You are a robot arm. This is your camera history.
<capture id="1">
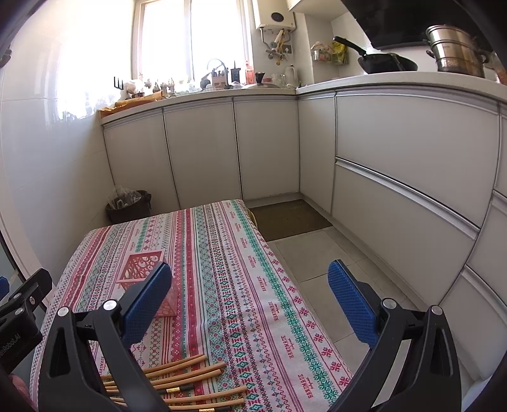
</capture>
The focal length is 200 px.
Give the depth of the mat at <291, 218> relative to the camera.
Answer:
46.2 inches
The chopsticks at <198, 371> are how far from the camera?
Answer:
7.6 inches
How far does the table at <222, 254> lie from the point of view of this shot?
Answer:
17.5 inches
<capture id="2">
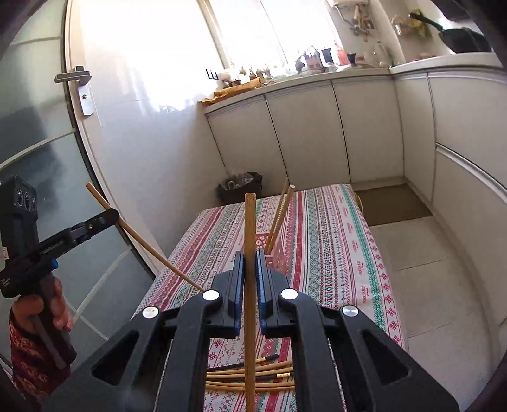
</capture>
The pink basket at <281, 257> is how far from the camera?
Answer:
15.5 inches
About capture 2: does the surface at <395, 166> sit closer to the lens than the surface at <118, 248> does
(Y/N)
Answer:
N
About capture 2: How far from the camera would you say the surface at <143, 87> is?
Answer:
25.7 inches
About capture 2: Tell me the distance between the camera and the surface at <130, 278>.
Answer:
17.7 inches
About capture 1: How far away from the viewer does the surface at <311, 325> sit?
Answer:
10.1 inches
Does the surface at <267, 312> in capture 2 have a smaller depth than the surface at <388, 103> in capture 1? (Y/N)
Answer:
Y
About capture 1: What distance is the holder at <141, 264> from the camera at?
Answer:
11.7 inches
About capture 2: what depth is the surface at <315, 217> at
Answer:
21.7 inches
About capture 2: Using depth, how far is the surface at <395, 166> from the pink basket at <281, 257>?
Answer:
43.3 inches
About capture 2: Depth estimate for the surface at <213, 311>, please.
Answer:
2.8 inches
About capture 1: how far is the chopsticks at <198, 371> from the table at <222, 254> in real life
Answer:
10.9 inches
